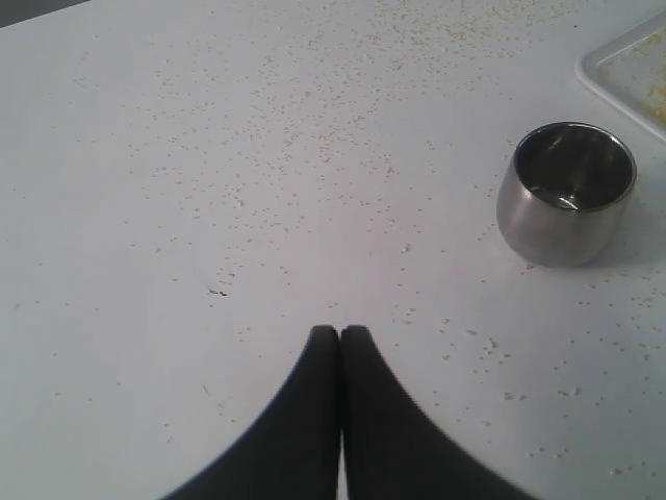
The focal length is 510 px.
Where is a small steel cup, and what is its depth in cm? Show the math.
Location: (569, 177)
Endpoints: (536, 263), (591, 125)
Apparent span = √((591 - 536)² + (263 - 125)²) = 149 px
Actual span ≈ 9.0 cm
Distance from the camera = focal length × actual span / apparent span = 510 × 9.0 / 149 = 30.8 cm
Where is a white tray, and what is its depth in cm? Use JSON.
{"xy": [625, 70], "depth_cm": 42.8}
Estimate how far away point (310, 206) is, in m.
0.403
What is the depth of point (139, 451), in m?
0.319
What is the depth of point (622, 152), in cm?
30.0
